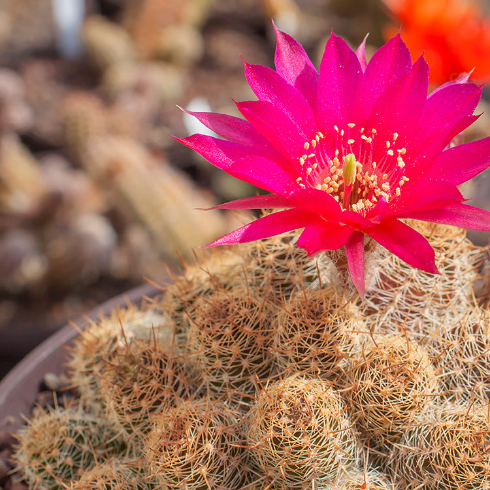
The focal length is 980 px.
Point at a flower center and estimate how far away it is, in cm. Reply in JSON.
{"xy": [353, 167], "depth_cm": 16.8}
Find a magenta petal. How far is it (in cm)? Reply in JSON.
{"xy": [464, 218], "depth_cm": 15.7}
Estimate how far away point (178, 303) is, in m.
0.191
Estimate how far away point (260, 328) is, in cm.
17.6
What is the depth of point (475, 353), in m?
0.179
